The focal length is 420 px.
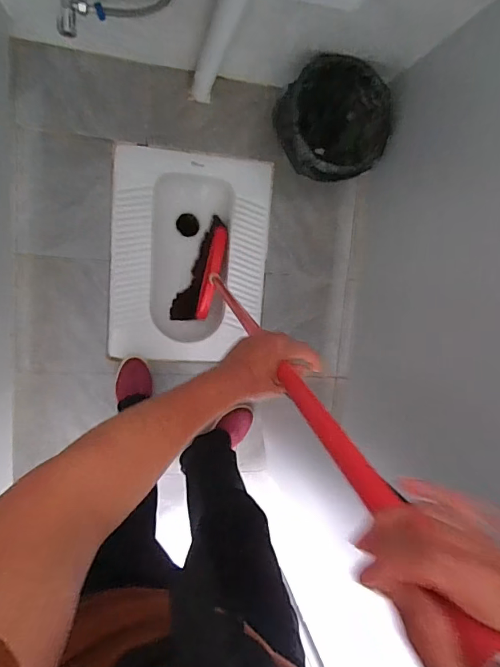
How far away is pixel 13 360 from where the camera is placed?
43.12 inches

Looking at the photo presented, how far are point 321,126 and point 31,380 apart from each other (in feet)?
3.500

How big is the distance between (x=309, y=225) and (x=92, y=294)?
26.58 inches

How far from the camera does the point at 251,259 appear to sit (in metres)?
1.237

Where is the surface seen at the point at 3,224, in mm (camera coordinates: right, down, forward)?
(-608, -269, 1039)

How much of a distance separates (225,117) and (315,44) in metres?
0.343

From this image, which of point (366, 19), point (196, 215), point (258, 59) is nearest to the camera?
point (366, 19)

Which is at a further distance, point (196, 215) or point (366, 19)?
point (196, 215)

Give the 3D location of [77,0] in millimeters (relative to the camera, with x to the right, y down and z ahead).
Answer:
(-331, -639, 808)

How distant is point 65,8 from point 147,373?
841mm

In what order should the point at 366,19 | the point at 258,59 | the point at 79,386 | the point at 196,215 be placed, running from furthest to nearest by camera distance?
the point at 196,215, the point at 79,386, the point at 258,59, the point at 366,19

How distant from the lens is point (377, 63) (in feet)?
3.204

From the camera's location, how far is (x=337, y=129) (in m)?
1.201

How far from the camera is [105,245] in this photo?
1.172 meters

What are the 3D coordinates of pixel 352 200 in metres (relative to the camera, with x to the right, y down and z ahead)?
(0.309, -0.400, 1.270)

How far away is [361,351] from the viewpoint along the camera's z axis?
4.483 feet

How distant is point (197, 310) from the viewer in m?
1.285

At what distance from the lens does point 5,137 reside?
1005mm

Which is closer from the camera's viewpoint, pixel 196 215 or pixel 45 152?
pixel 45 152

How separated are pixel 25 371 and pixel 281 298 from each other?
761 millimetres

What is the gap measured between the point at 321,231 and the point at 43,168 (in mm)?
791

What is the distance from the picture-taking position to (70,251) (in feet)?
3.755

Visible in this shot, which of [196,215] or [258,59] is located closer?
[258,59]
